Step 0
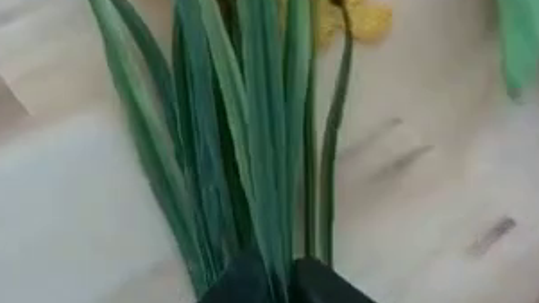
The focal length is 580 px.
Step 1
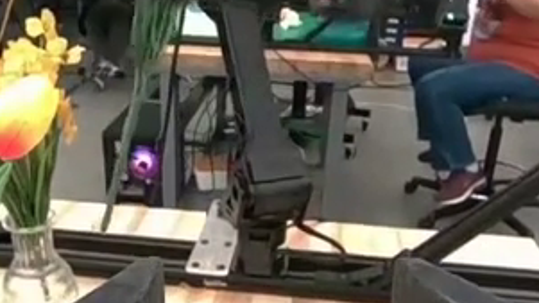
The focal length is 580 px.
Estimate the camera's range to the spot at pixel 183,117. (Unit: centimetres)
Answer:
229.4
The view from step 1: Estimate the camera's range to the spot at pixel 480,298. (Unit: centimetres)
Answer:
8.8
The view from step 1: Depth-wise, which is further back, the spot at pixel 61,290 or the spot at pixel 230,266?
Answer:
spot at pixel 230,266
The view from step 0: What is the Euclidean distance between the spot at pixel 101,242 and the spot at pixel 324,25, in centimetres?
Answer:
8.6
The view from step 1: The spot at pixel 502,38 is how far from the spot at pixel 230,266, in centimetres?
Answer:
200.8
